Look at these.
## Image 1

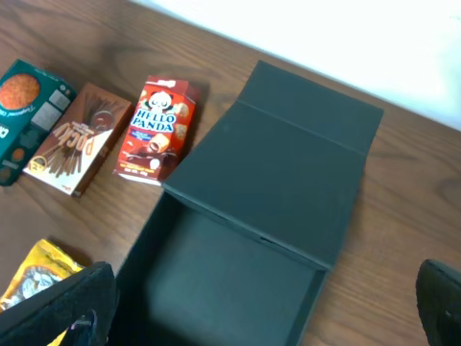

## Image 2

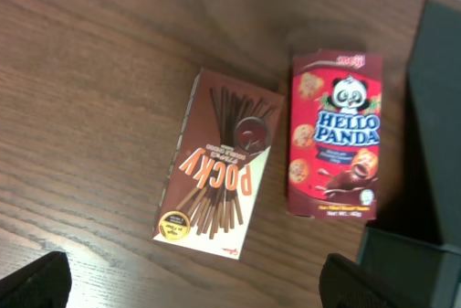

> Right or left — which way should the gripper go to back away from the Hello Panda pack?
Left
